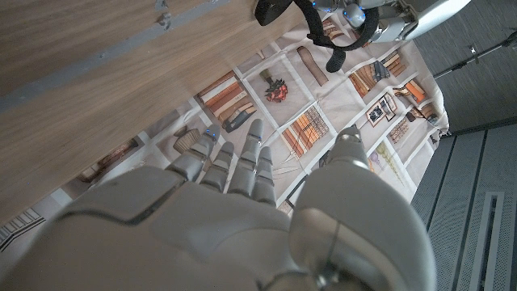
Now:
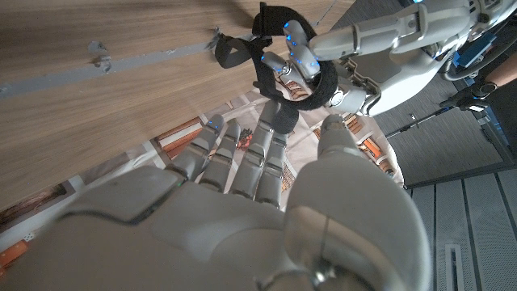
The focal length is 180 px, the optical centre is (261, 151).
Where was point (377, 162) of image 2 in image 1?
[419, 107]
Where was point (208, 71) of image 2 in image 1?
[243, 19]
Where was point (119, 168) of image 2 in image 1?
[173, 123]
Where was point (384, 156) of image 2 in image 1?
[429, 100]
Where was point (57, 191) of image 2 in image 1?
[132, 144]
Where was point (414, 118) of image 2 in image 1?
[473, 51]
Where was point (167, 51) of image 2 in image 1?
[213, 0]
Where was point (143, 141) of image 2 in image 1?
[188, 98]
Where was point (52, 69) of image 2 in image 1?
[131, 32]
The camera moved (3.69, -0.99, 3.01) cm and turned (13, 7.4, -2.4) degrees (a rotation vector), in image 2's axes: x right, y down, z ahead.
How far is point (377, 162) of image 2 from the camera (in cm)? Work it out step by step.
Same point in image 1: (419, 107)
Lens distortion: small
Corrected for the turn = (419, 107) rotated by (-13, -7.4, 2.4) degrees = (380, 156)
Disparity in y = 156 - 162 = -6 px, too small to triangulate
Depth ≈ 96.8 cm
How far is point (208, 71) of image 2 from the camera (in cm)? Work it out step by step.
Same point in image 1: (243, 19)
Lens distortion: small, but non-square pixels can throw off triangulation
Depth ≈ 37.4 cm
